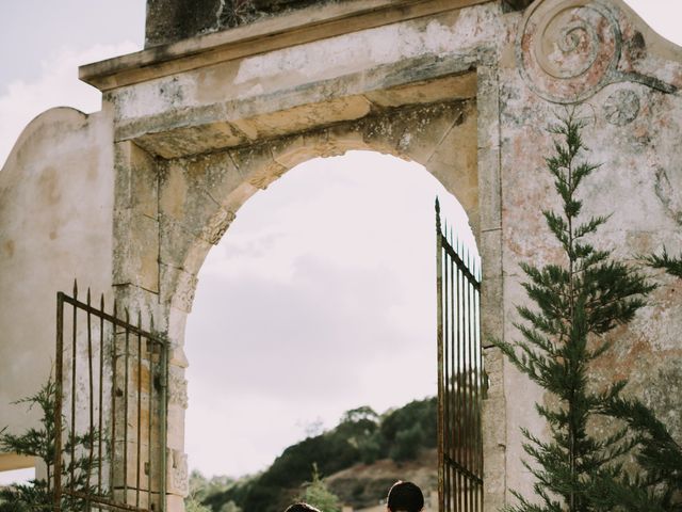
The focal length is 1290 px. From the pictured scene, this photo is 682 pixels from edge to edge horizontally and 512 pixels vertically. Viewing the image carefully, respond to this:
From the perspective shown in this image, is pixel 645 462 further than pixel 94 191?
No

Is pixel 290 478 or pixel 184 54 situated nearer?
pixel 184 54

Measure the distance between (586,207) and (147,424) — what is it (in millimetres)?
3234

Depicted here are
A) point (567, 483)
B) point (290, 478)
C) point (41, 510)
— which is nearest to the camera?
point (567, 483)

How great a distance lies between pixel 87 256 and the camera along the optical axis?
8758mm

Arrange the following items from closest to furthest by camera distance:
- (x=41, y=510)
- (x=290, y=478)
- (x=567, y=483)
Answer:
(x=567, y=483) < (x=41, y=510) < (x=290, y=478)

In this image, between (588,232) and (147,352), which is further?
(147,352)

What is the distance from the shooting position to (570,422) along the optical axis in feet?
20.8

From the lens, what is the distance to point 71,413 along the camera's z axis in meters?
7.95

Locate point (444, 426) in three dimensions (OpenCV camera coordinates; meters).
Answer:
(0.58, 0.95, 7.18)

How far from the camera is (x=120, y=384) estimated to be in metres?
8.38

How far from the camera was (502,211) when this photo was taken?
288 inches

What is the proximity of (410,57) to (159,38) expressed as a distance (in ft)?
6.52

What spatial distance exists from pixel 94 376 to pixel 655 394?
377cm

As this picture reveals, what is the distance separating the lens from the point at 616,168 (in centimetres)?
711

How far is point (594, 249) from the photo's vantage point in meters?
7.01

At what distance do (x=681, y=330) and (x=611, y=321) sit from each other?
1.26ft

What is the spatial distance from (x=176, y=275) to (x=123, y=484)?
1498mm

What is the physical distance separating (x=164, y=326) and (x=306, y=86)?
6.35 feet

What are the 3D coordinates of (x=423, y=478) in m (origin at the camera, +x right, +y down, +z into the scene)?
(1.64, 4.42, 25.55)

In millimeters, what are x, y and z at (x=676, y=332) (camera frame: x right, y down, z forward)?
(1763, 401, 6762)

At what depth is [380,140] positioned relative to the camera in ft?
27.2

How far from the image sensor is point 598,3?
7340 millimetres
